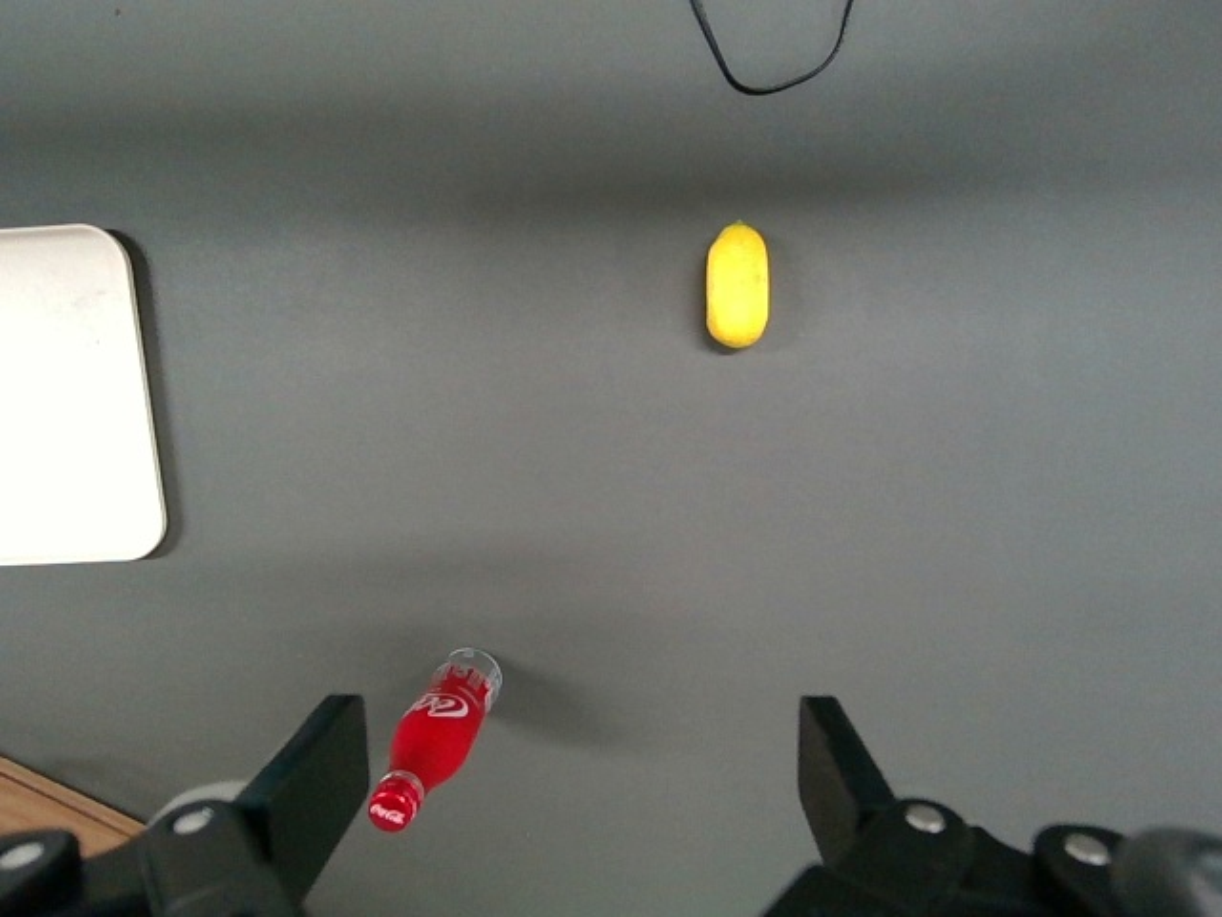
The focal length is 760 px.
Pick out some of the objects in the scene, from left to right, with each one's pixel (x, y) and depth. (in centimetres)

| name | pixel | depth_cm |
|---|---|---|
| red soda bottle | [430, 744] | 47.8 |
| yellow oblong object | [737, 287] | 50.9 |

